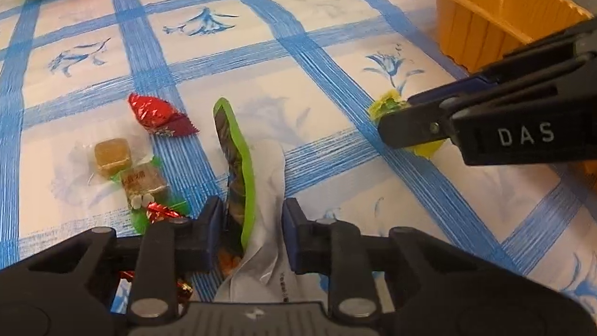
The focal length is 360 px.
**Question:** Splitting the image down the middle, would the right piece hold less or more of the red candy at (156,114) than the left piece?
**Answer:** less

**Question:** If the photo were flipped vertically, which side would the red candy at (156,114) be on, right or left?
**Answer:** left

